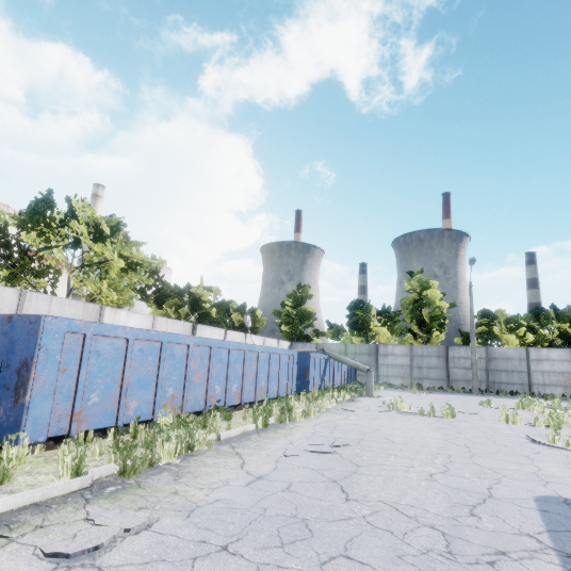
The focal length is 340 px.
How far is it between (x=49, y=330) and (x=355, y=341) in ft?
103

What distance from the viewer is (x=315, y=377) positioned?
18.5 meters

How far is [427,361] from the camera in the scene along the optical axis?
92.7ft

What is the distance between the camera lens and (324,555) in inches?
117

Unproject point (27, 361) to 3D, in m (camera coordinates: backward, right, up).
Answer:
(-5.80, -4.24, -1.29)

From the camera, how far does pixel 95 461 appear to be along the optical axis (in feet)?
18.1

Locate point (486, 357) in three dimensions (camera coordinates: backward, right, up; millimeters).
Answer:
(-26365, 16212, -5886)

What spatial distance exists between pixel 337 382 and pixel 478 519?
62.6ft

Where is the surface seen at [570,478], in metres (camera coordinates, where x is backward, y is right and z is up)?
(-5.34, 4.81, -3.27)

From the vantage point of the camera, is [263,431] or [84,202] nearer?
[263,431]

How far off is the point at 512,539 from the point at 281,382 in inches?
461

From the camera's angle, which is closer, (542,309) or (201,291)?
(201,291)

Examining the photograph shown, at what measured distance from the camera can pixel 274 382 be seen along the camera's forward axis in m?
14.0

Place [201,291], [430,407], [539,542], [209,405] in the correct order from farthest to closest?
[201,291] > [430,407] > [209,405] > [539,542]

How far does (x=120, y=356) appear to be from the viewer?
7.33 m

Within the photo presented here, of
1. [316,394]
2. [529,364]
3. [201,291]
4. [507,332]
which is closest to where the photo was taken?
[316,394]

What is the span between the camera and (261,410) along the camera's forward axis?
30.8 feet

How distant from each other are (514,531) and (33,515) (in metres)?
5.17

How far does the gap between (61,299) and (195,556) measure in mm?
12960

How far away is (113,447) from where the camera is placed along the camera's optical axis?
566 centimetres

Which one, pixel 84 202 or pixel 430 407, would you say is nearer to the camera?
pixel 430 407

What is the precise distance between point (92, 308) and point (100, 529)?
1277 centimetres

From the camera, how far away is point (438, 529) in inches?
137
